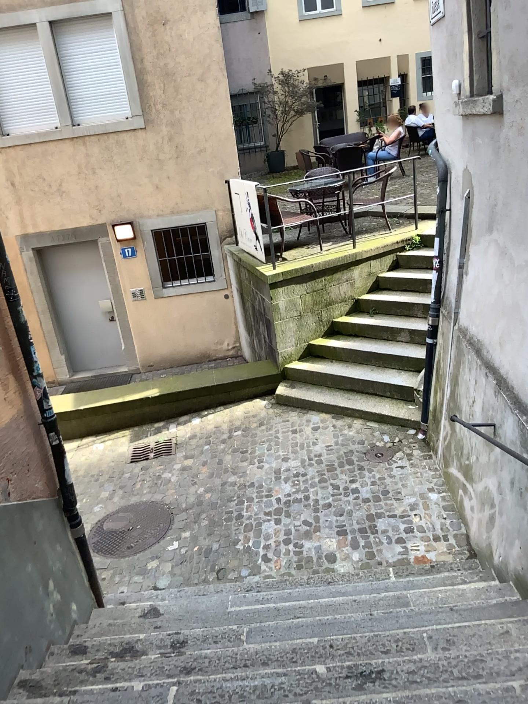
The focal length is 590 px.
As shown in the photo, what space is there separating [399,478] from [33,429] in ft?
10.0

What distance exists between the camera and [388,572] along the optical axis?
12.7ft

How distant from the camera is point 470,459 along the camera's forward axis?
4.04 meters

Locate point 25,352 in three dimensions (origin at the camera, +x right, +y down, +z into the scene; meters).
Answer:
(-1.37, 0.04, 3.39)

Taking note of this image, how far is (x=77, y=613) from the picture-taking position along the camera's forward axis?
3.54 meters

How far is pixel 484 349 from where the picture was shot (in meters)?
3.90

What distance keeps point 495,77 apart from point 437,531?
3.04 metres

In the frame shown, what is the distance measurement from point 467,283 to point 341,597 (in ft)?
7.58

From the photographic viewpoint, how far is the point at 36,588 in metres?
3.07

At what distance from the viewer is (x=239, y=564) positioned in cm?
428

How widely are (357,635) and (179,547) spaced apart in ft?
7.15

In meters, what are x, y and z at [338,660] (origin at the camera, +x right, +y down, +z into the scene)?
(0.32, 1.33, 2.48)

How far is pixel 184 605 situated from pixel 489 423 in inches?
87.5

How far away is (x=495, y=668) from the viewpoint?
7.49ft

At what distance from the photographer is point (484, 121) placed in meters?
3.67

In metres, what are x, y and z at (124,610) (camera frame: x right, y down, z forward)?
(-0.87, 1.66, 3.66)

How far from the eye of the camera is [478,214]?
4.00m
